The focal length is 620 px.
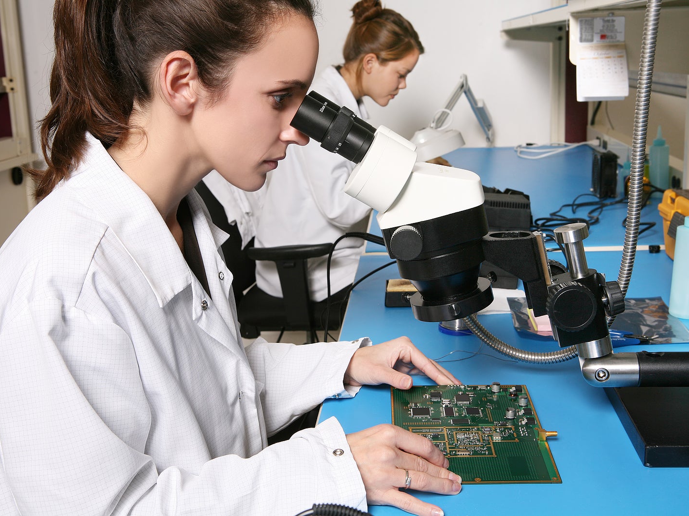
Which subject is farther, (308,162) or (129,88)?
(308,162)

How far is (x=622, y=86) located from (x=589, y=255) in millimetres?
451

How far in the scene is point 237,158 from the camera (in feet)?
2.87

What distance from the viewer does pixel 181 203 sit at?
3.47 feet

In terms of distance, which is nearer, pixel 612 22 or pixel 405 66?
pixel 612 22

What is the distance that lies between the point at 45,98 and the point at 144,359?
2308 mm

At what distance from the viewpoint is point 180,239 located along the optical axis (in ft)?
3.53

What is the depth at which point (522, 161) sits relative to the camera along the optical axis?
2888 mm

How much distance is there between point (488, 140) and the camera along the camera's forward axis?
333cm

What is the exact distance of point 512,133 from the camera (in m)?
3.34

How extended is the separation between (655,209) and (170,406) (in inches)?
69.1

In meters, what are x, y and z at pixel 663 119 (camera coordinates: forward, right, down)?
(3.01, 1.57, -0.68)

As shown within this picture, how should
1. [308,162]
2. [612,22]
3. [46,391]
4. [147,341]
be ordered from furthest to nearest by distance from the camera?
1. [308,162]
2. [612,22]
3. [147,341]
4. [46,391]

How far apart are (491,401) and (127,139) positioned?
647 millimetres

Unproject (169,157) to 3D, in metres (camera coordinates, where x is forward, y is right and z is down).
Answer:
(0.87, -0.25, -0.14)

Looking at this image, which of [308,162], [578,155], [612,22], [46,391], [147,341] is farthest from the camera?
[578,155]

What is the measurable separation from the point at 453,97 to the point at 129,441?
7.78ft

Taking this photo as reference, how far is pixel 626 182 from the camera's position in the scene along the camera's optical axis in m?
2.19

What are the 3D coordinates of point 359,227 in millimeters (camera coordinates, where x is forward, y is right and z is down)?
(2517, 60, -127)

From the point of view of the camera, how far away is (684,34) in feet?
5.42

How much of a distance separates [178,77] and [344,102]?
1502mm

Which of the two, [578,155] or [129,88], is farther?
[578,155]

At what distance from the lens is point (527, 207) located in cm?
167
